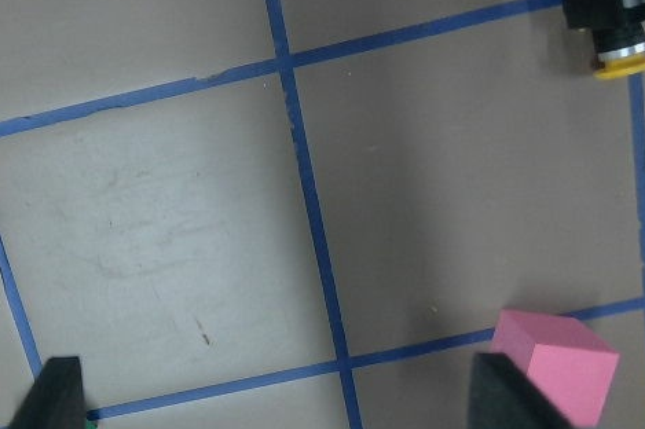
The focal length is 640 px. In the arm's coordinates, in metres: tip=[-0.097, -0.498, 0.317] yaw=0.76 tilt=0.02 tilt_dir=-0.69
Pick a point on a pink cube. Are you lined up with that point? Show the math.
Pink cube: at (563, 355)
Where the gripper would land: (254, 162)
Error right in the image ≈ 0.208 m
Error up in the image ≈ -0.126 m
Image right, in the arm's axes = (cos(yaw), sin(yaw)) = (cos(0.76), sin(0.76)) = (0.725, 0.689)
Image up, in the arm's axes = (-sin(yaw), cos(yaw)) = (-0.689, 0.725)
Move = error right · image right + error up · image up = 0.208 · (0.725, 0.689) + (-0.126) · (-0.689, 0.725) = (0.238, 0.052) m
Target = tip + move = (-0.097, -0.498) + (0.238, 0.052) = (0.141, -0.446) m
Length of the move = √(0.238² + 0.052²) = 0.244 m
Lined up (within 0.02 m)? 0.244 ≥ 0.02, so no
